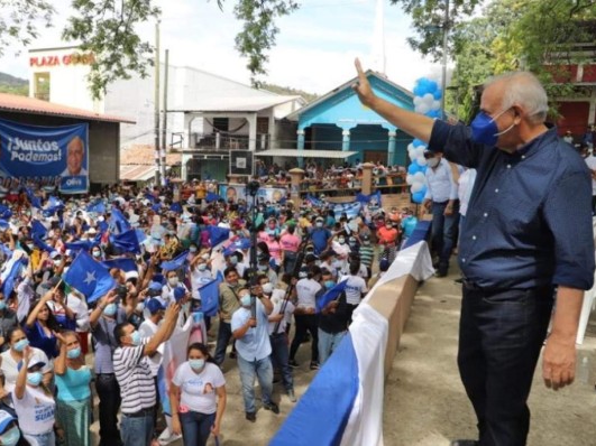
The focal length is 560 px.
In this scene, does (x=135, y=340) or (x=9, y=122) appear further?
(x=9, y=122)

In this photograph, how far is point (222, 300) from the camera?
758cm

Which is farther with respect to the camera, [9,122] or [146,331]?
[9,122]

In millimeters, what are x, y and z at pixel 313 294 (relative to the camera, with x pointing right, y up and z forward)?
(230, -1050, 8205)

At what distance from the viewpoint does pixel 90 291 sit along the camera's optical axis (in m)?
7.60

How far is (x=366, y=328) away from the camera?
3.26m

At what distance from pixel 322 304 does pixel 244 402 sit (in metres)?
1.67

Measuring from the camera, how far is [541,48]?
11879 mm

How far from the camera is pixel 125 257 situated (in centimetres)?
914

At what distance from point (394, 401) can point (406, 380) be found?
0.36 m

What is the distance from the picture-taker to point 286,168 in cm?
3577

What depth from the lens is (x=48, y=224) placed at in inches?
513

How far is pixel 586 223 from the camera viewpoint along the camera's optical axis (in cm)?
179

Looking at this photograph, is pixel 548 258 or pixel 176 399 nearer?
pixel 548 258

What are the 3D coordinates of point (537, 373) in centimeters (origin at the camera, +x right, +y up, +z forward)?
(167, -105, 393)

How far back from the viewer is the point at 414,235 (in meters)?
7.63

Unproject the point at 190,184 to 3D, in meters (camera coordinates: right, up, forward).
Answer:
(-4.90, 1.76, 25.16)

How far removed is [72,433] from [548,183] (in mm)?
4969

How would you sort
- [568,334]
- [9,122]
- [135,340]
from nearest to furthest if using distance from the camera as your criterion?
[568,334], [135,340], [9,122]

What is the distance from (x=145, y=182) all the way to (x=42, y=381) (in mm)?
30040

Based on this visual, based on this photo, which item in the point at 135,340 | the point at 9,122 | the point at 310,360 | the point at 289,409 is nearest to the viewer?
the point at 135,340

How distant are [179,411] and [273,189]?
53.8 ft

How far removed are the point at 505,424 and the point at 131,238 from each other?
30.2 feet
